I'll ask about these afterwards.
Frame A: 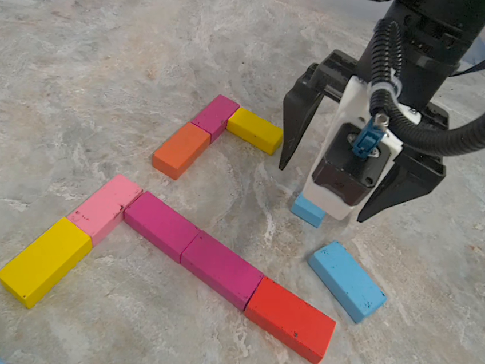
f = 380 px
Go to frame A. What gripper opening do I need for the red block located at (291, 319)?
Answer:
About 3 cm across.
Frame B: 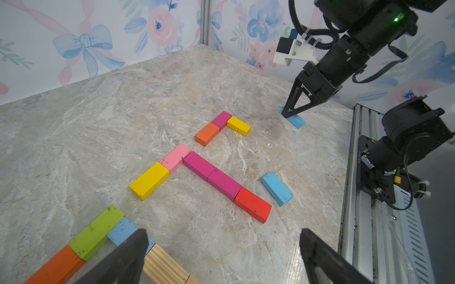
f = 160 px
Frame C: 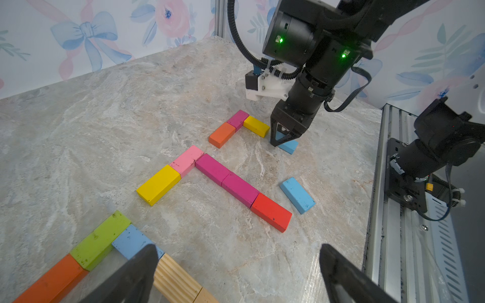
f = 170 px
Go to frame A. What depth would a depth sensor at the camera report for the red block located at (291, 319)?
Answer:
Its depth is about 27 cm.
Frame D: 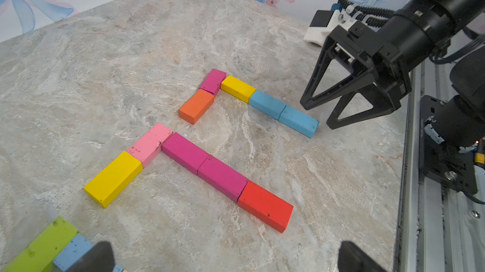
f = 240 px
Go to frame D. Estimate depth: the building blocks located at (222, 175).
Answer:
I'd say 29 cm.
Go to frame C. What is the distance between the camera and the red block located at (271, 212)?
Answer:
Its depth is about 26 cm.
